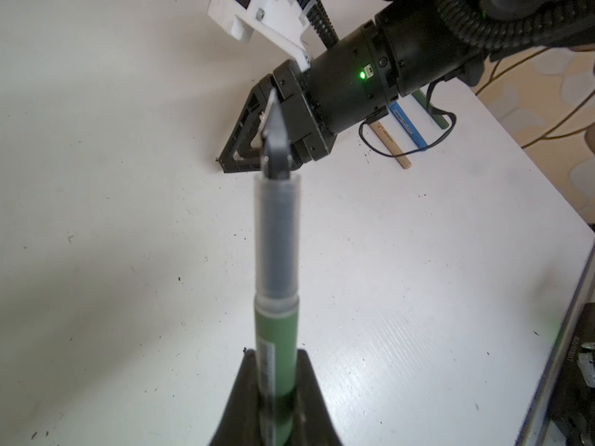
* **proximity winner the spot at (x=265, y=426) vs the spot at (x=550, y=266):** The spot at (x=265, y=426).
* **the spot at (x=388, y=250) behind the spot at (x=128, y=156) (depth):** 3.0 inches.
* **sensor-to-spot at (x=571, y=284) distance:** 15.9 inches.
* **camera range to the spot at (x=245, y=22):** 7.1 inches.
